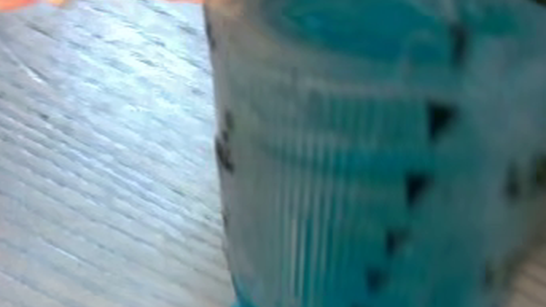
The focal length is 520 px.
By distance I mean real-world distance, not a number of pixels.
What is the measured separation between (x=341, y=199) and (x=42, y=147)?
68mm

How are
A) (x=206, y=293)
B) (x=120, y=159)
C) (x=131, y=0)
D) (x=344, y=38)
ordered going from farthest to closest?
1. (x=206, y=293)
2. (x=120, y=159)
3. (x=131, y=0)
4. (x=344, y=38)

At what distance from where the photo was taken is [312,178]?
0.216 feet

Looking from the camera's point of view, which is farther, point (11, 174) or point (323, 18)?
point (11, 174)

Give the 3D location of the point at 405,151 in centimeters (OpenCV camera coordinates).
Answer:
(1.6, 0.0, 6.3)

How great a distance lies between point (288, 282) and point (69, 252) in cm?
7.2

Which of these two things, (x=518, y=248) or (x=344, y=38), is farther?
(x=518, y=248)

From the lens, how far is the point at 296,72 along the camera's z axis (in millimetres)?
62

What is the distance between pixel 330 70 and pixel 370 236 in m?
0.022

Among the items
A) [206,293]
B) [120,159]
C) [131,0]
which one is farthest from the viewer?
[206,293]

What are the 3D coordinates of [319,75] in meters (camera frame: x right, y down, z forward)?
(0.006, -0.009, 0.061)

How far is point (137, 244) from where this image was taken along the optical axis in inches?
4.71

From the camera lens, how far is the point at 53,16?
9.0 cm

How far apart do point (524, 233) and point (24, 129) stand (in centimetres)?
10.1

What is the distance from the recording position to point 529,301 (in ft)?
0.365

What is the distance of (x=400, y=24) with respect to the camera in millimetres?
61

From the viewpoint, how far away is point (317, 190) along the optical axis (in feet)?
0.217

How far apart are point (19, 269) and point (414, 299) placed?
103mm

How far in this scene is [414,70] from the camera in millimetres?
61

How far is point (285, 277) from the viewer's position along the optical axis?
73 millimetres

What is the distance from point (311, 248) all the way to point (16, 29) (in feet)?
0.205

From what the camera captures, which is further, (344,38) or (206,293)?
(206,293)

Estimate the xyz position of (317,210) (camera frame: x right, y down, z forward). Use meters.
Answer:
(0.006, 0.008, 0.067)
